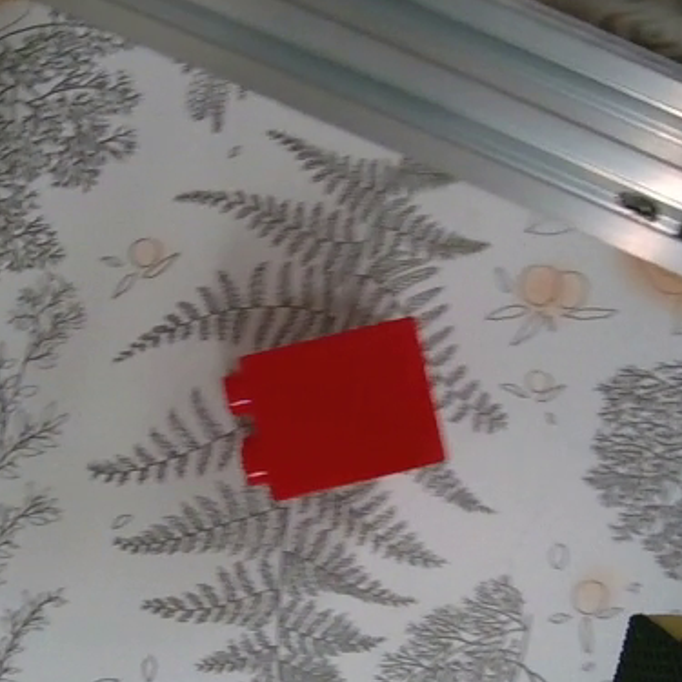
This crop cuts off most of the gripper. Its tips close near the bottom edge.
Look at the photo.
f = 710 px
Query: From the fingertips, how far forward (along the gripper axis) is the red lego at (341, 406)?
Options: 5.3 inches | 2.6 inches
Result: 2.6 inches
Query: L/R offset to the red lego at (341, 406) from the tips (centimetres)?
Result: Right by 1.5 centimetres
